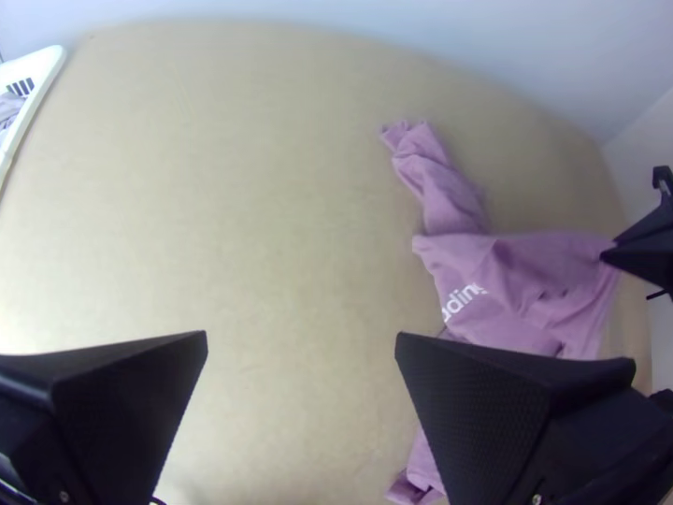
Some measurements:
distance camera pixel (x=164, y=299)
About 24.5 cm from the camera.
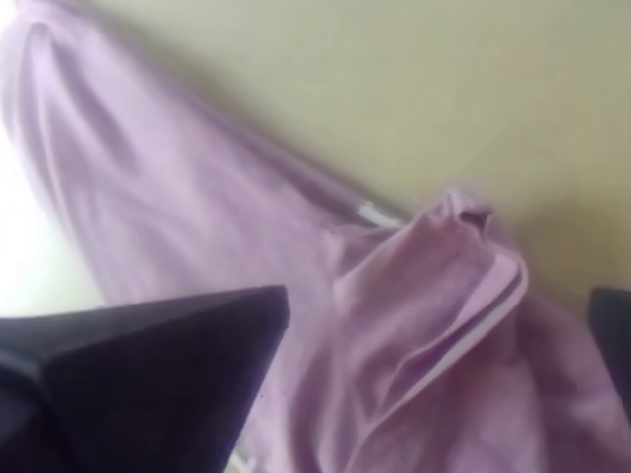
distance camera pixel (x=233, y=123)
About 26.6 cm from the camera.
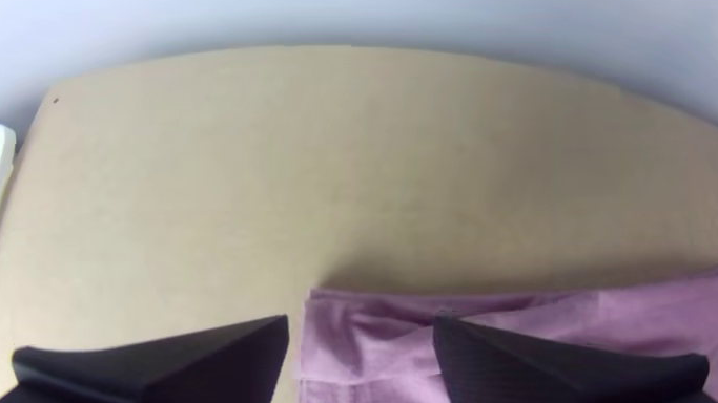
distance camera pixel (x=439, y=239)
About 20.3 cm from the camera.
